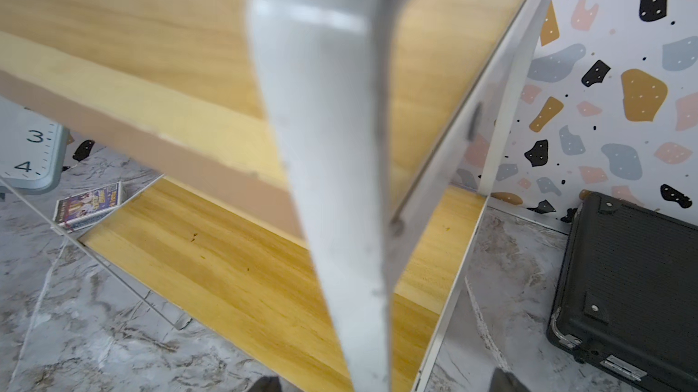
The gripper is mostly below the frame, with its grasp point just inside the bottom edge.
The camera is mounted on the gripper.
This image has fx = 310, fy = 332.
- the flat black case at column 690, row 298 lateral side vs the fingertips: right
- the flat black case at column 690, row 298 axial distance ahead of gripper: 7.6 inches
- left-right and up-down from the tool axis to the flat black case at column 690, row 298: 12.5 inches right; 5.1 inches down
